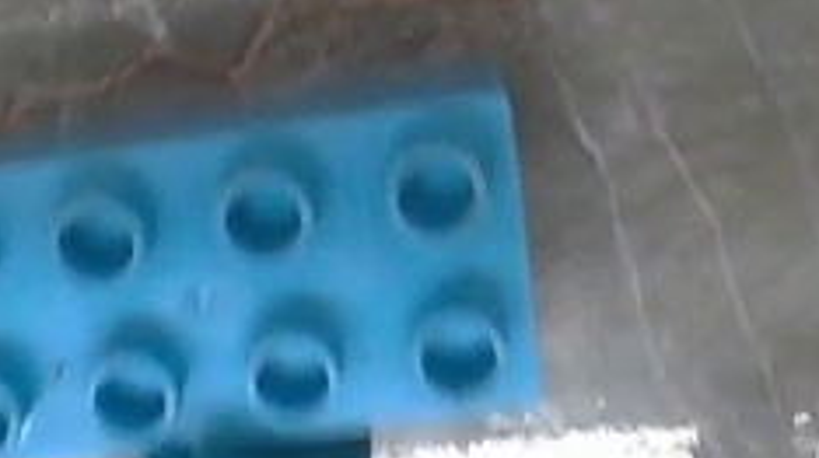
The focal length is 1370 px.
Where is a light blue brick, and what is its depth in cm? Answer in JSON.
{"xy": [309, 267], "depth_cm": 13.2}
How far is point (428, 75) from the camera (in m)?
0.14
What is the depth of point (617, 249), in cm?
14.9
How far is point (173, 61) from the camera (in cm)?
14.6
